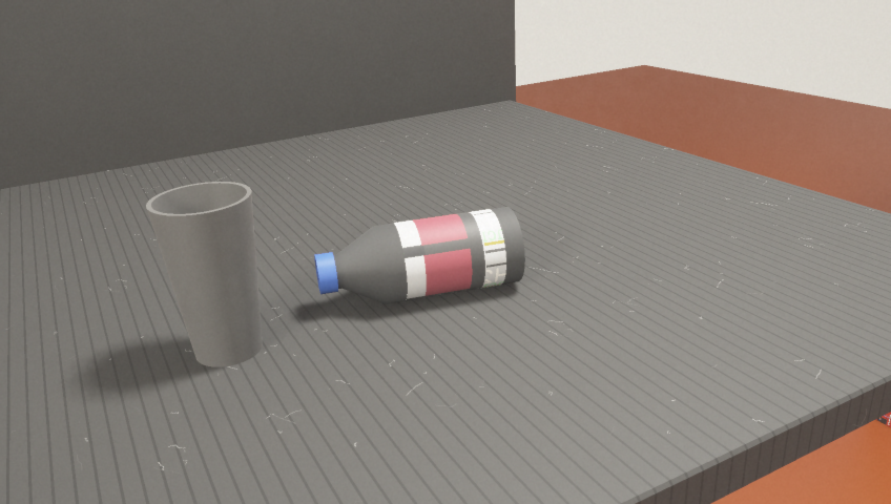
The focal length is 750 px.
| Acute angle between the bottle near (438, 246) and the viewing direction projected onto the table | 76° |
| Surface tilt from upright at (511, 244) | 25° |
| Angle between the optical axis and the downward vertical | 66° |
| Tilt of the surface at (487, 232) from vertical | 47° |
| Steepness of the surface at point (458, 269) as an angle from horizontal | 90° |
